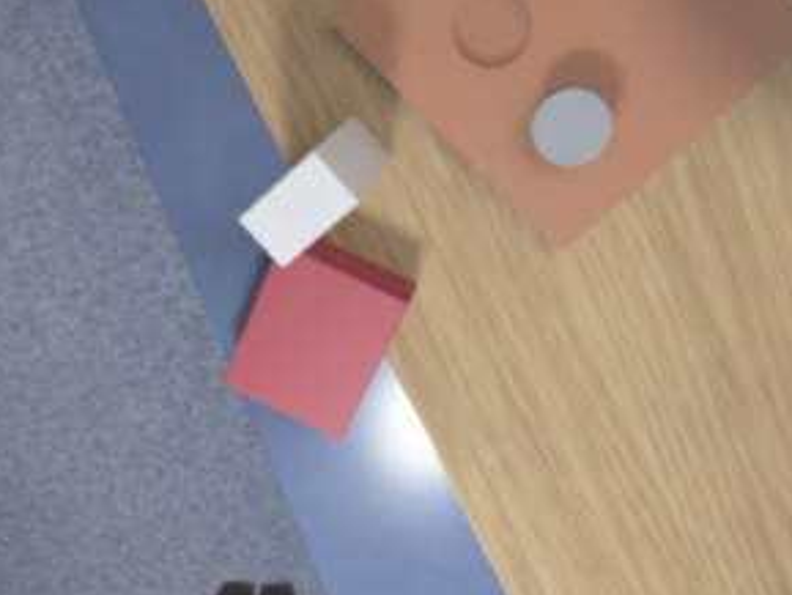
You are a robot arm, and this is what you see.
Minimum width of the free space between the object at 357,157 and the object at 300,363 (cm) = 1 cm
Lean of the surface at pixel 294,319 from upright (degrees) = 90 degrees
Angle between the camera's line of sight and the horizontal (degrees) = 66 degrees
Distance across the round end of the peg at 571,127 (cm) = 3 cm
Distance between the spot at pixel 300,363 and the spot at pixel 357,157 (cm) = 12 cm
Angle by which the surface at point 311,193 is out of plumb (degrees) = 90 degrees
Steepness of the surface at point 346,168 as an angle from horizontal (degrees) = 89 degrees
